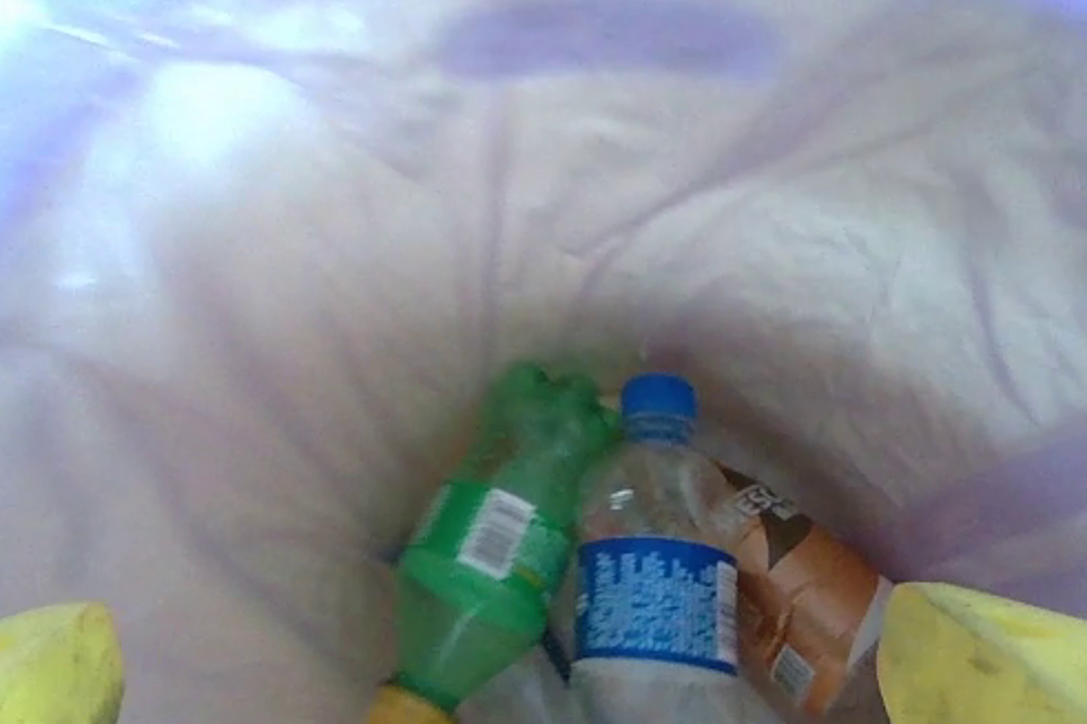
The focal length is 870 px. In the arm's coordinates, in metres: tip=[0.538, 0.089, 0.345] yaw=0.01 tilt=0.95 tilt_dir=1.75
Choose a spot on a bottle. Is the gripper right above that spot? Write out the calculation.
Bottle: at (483, 563)
Where the gripper would land: (656, 715)
Gap right in the image ≈ -0.056 m
Gap up in the image ≈ 0.053 m
Image right, in the arm's axes = (cos(yaw), sin(yaw)) = (cos(0.01), sin(0.01)) = (1.000, 0.010)
Image up, in the arm's axes = (-sin(yaw), cos(yaw)) = (-0.010, 1.000)
Move = gap right × image right + gap up × image up = -0.056 × (1.000, 0.010) + 0.053 × (-0.010, 1.000) = (-0.057, 0.052) m
New position = tip + move = (0.538, 0.089) + (-0.057, 0.052) = (0.481, 0.141) m
Distance to move = √((-0.057)² + 0.052²) = 0.077 m
Lined up (within 0.02 m)? 0.077 ≥ 0.02, so no
